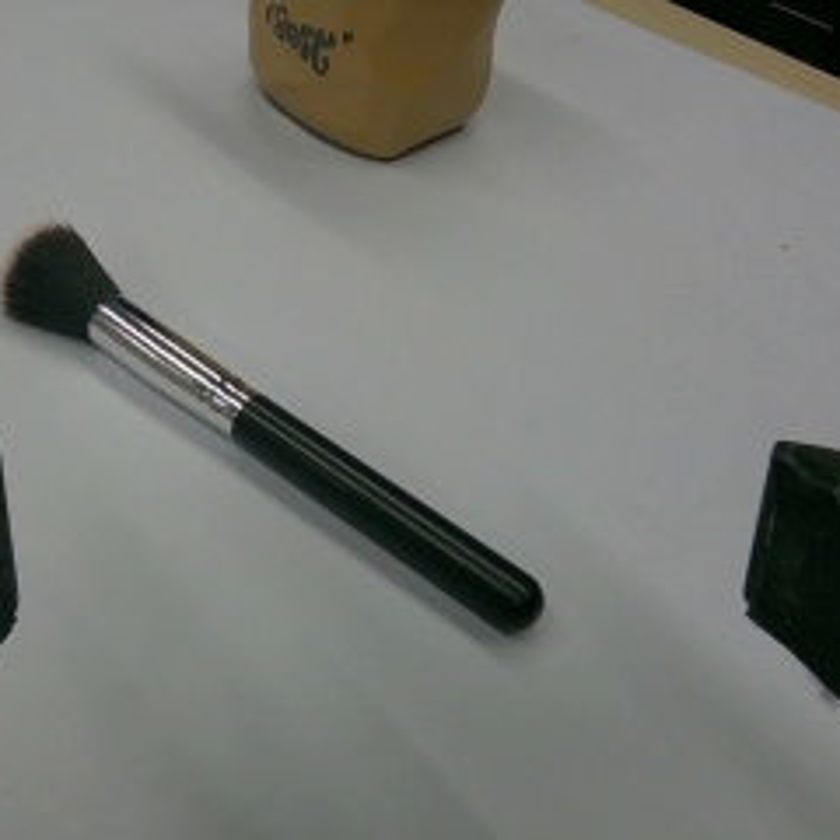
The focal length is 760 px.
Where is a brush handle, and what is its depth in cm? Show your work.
Position in the image: (425, 540)
Endpoints: (243, 413), (533, 616)
Size in pixels = sqrt((533 - 243)^2 + (616 - 413)^2) = 354 px
Actual size ≈ 7.2 cm
Depth = focal length * actual size / size in pixels = 760 * 7.2 / 354 = 15.5 cm
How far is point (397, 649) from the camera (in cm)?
14.9
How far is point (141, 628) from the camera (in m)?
0.147
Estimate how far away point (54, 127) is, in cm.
25.3
